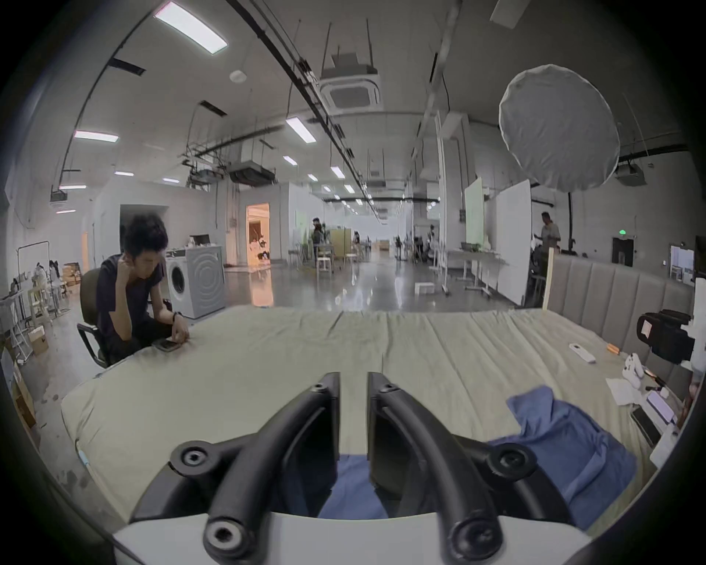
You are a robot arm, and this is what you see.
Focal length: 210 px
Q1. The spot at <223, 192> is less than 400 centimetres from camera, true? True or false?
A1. false

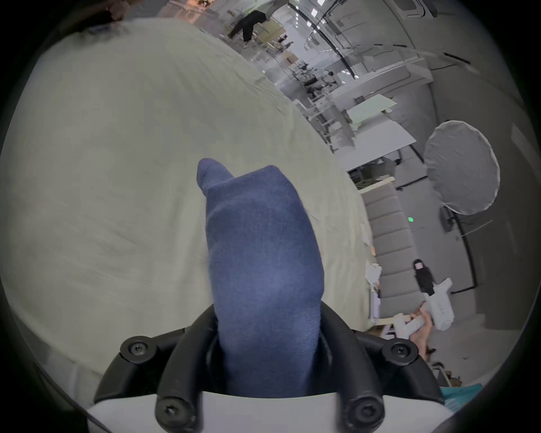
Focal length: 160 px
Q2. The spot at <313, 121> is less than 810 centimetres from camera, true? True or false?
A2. true

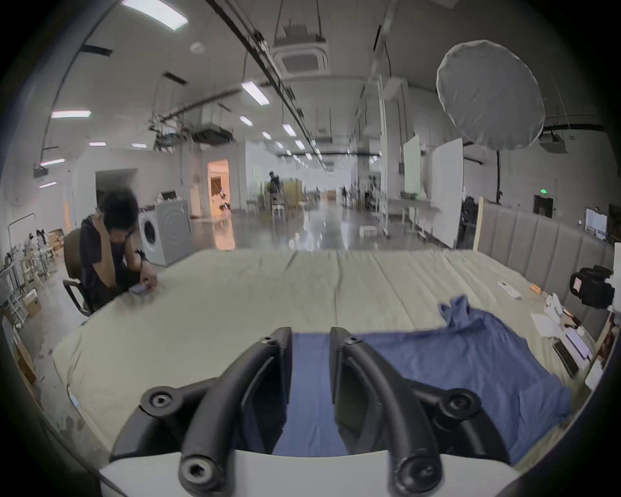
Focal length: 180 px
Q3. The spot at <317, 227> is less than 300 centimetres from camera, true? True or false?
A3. false

